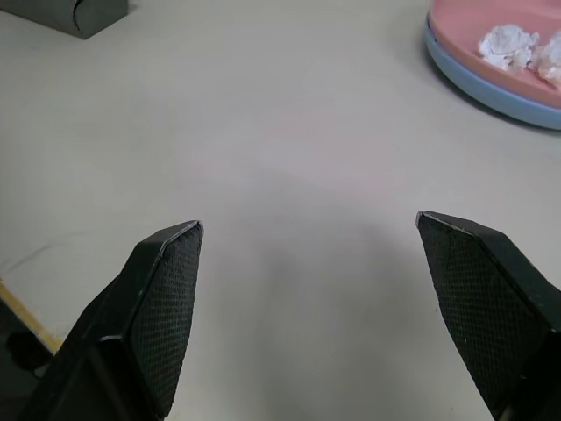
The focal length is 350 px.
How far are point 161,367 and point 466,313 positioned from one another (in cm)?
6.5

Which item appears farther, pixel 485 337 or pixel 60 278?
pixel 60 278

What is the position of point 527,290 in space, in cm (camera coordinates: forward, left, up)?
(6.0, -4.4, -1.4)

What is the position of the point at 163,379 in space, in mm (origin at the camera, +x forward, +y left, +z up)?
(68, 22, -33)

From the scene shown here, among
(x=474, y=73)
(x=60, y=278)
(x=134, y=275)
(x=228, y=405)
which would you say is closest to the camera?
(x=134, y=275)

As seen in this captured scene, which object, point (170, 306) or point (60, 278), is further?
point (60, 278)

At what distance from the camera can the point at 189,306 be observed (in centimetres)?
8.6

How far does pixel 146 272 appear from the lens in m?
0.066

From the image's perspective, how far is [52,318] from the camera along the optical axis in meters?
0.150

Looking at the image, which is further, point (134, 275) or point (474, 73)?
point (474, 73)

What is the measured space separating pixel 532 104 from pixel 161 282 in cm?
26.0

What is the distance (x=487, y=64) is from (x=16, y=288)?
0.301 metres

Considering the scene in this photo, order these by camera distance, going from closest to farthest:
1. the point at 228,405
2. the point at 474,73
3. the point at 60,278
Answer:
the point at 228,405, the point at 60,278, the point at 474,73

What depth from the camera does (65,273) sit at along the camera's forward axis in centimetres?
16.2

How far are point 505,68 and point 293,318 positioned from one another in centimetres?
24.1

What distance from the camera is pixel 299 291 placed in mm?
148

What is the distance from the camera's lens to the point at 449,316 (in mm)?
84

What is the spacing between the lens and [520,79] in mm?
220

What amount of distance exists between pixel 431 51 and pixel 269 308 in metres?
0.247

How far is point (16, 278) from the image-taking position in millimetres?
159

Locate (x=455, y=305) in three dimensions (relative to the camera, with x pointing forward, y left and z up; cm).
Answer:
(8.0, -4.2, -2.2)

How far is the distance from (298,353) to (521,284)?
8.6cm

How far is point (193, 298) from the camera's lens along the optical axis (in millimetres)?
90
